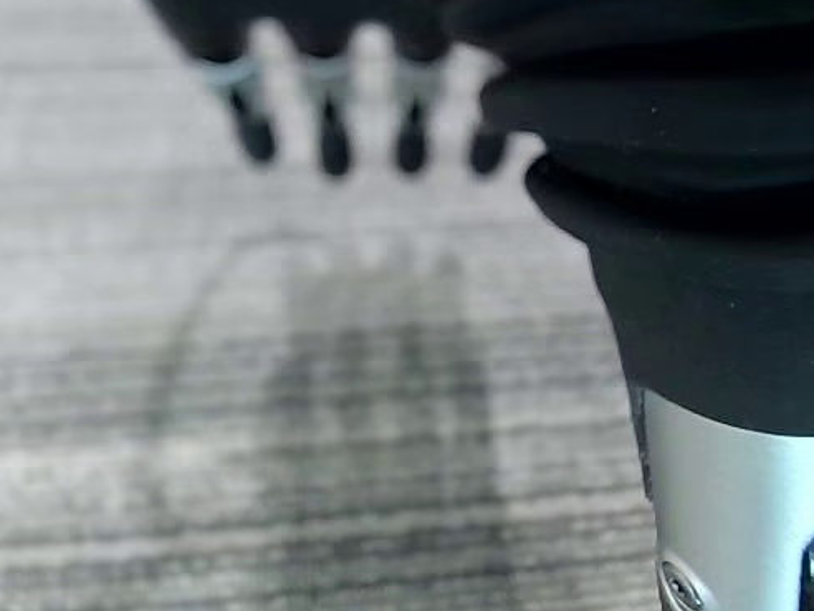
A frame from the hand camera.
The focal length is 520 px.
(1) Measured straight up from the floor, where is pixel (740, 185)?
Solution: roughly 18.9 cm
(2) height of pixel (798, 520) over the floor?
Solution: roughly 15.2 cm
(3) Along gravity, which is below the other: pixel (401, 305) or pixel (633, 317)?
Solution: pixel (401, 305)
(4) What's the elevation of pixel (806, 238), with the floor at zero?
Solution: roughly 18.8 cm
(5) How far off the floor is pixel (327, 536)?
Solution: roughly 0.0 cm
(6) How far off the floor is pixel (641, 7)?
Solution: roughly 19.8 cm
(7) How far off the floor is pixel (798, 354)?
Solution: roughly 17.3 cm
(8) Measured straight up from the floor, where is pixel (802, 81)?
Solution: roughly 20.0 cm
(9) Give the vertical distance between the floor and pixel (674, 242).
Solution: roughly 18.1 cm
